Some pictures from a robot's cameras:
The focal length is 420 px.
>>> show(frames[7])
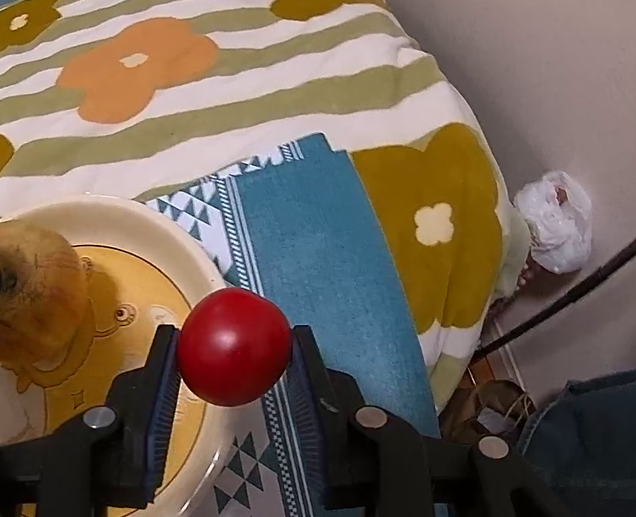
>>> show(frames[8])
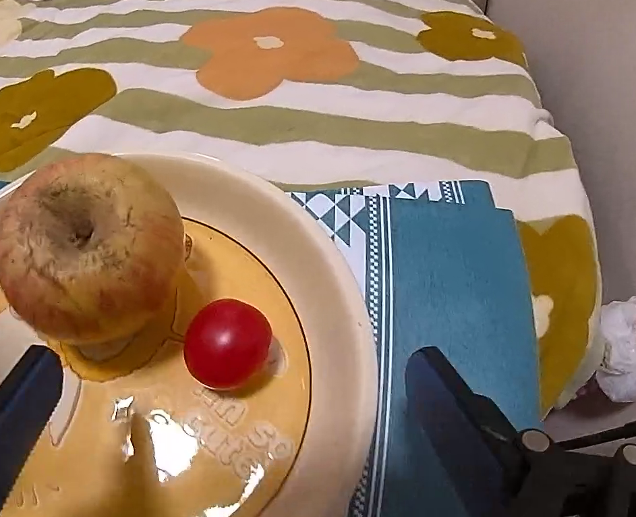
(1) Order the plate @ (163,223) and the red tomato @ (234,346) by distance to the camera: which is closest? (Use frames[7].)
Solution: The red tomato.
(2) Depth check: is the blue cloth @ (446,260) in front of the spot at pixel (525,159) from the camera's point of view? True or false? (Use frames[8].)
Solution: True.
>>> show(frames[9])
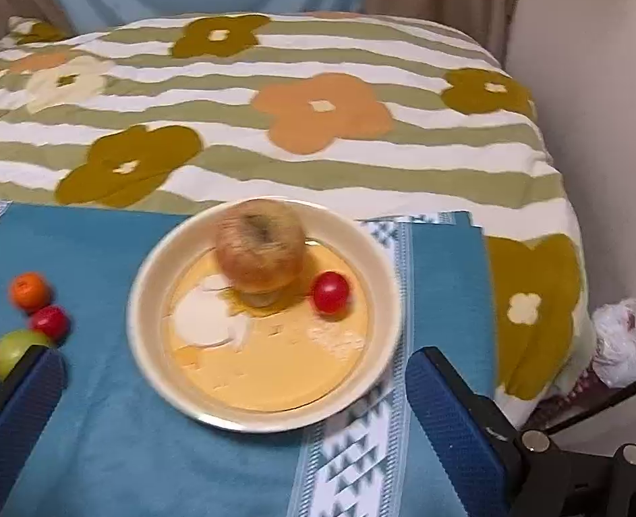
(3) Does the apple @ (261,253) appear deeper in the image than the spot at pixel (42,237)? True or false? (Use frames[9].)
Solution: False.
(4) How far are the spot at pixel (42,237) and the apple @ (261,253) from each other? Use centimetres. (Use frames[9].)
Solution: 26.5 centimeters.
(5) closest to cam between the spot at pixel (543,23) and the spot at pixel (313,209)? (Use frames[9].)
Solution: The spot at pixel (313,209).
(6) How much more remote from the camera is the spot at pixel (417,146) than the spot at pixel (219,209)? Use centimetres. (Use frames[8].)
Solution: 32.2 centimeters.
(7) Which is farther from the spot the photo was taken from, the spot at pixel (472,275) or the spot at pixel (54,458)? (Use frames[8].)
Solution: The spot at pixel (472,275).
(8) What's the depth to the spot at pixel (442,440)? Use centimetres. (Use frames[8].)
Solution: 9.5 centimeters.
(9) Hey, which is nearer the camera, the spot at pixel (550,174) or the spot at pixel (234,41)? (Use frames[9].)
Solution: The spot at pixel (550,174).
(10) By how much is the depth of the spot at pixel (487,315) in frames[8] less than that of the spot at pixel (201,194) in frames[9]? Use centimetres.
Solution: 47.9 centimeters.
